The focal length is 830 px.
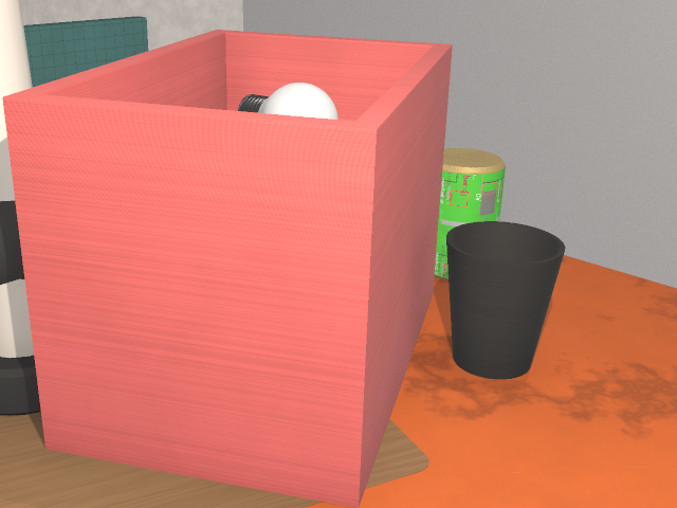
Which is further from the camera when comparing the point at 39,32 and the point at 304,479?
the point at 39,32

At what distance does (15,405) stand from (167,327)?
6.06 inches

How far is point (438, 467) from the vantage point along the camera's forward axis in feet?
1.69

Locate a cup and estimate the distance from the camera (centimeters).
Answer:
[499,294], 57.9 centimeters

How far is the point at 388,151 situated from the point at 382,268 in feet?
0.21

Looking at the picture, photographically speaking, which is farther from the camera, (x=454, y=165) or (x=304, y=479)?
(x=454, y=165)

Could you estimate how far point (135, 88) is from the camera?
55.0 cm

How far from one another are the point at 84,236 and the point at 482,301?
0.910 ft

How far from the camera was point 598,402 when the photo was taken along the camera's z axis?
58.9cm

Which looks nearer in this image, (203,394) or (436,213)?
(203,394)

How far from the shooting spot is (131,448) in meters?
0.50

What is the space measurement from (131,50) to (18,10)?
2.288ft

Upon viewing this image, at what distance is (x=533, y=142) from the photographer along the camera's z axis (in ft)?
3.37

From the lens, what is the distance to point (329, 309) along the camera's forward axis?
0.43 meters

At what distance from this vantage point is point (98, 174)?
43.8 centimetres

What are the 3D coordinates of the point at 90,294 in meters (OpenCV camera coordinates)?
(-0.139, 0.023, 0.468)

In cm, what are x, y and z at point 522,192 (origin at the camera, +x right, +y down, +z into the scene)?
(23.2, -7.8, 105.5)

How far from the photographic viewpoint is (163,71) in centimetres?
58.7
